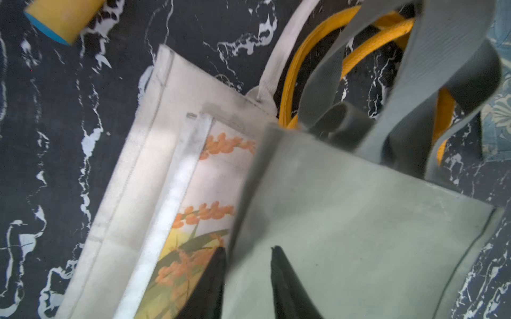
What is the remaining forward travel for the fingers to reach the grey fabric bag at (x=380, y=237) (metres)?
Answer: 0.038
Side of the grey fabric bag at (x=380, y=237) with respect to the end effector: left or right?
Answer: right
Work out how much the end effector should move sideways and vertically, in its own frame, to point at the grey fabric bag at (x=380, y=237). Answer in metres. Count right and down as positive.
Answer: 0.105, 0.032
